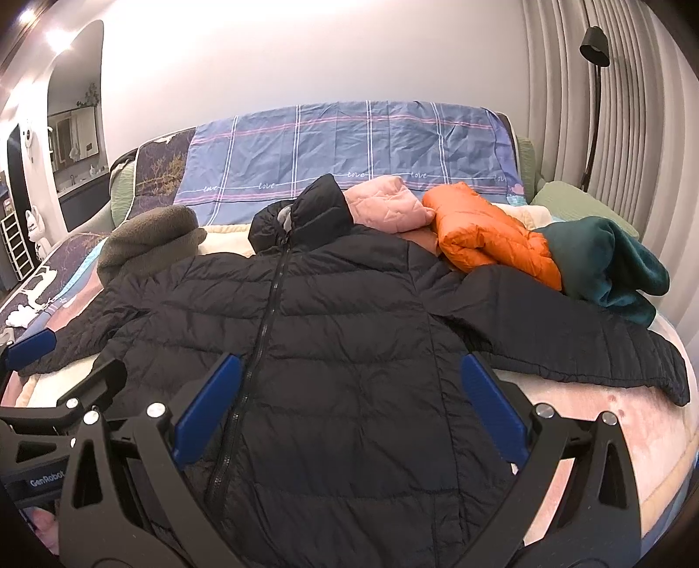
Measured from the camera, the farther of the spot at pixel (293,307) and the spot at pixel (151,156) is the spot at pixel (151,156).
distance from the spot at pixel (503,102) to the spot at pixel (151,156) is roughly 189.1 cm
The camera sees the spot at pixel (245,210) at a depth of 97.1 cm.
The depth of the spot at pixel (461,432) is 19.6 cm.
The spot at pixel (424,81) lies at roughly 100.8 cm from the camera.
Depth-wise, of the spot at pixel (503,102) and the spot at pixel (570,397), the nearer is the spot at pixel (570,397).
